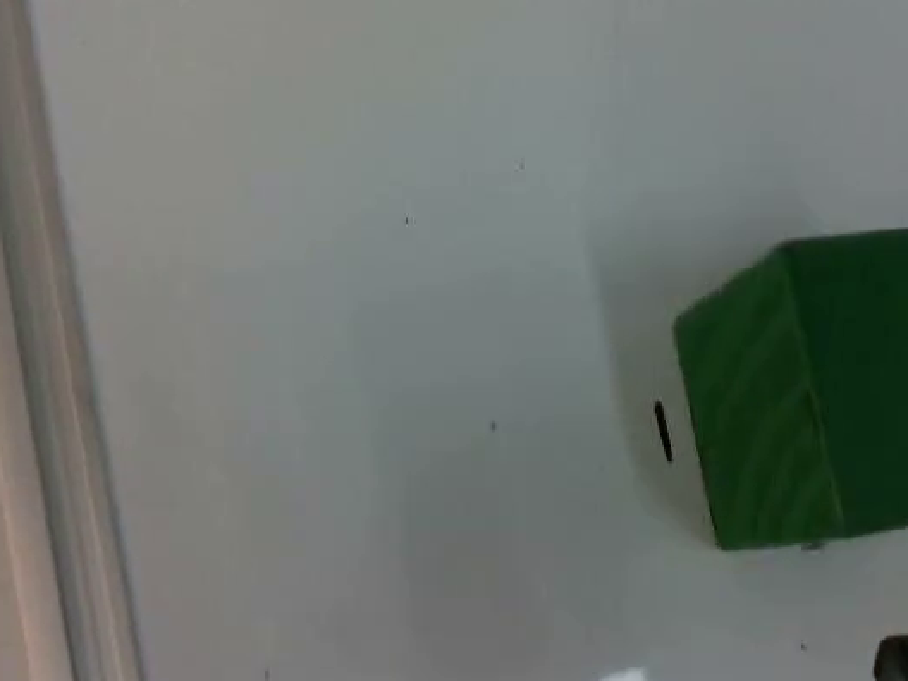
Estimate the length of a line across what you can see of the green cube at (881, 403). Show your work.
True span: about 5.0 cm
Endpoints: (846, 233), (906, 525)
Span in the image = sqrt((906 - 846)^2 + (525 - 233)^2) = 298 px
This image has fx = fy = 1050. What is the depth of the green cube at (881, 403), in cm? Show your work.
Depth = focal length * true span / span in the image = 1050 * 5.0 / 298 = 17.6 cm
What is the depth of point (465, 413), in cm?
21.5
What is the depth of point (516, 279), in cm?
22.4
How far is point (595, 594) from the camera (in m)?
0.214
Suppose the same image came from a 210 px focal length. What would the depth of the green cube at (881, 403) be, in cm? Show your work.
Depth = focal length * true span / span in the image = 210 * 5.0 / 298 = 3.5 cm
